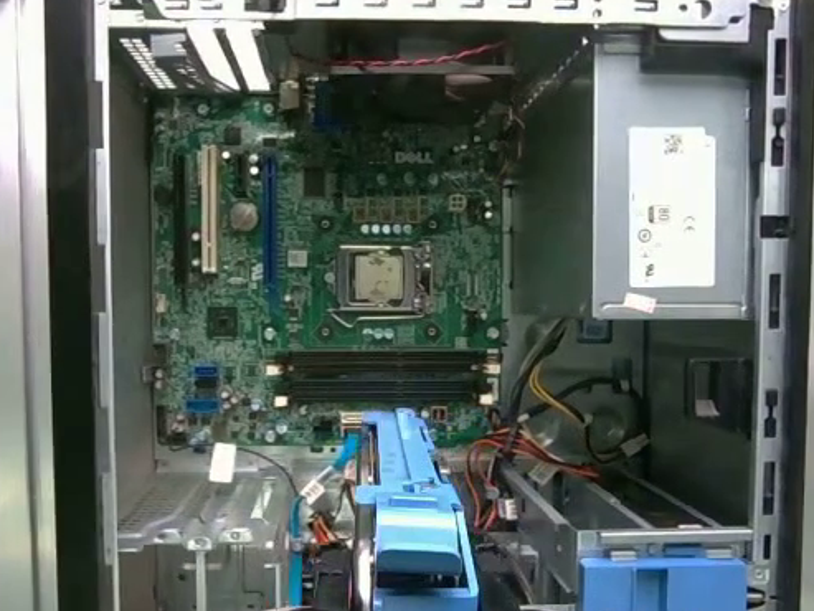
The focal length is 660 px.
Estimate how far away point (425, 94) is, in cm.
34.9
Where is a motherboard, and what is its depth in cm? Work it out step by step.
Location: (327, 241)
Edge pixels: (156, 263), (501, 263)
Apparent size = 501 − 156 = 345 px
Real size ≈ 24.0 cm
Distance = focal length × real size / apparent size = 660 × 24.0 / 345 = 45.9 cm
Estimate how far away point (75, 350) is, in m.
0.300
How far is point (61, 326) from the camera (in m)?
0.299
